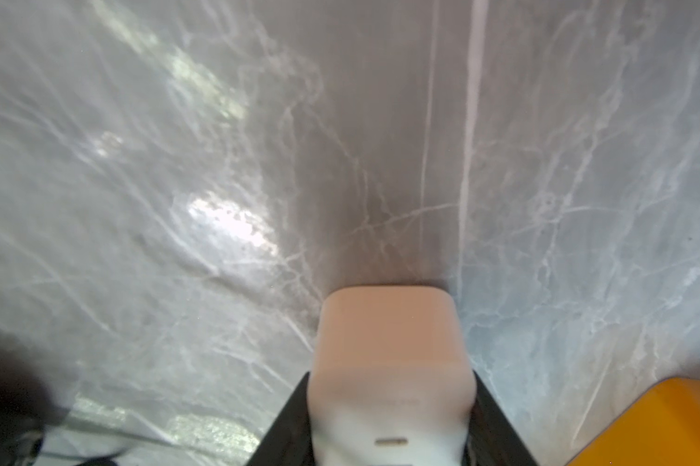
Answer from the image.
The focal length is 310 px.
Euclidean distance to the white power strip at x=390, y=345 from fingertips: 31 millimetres
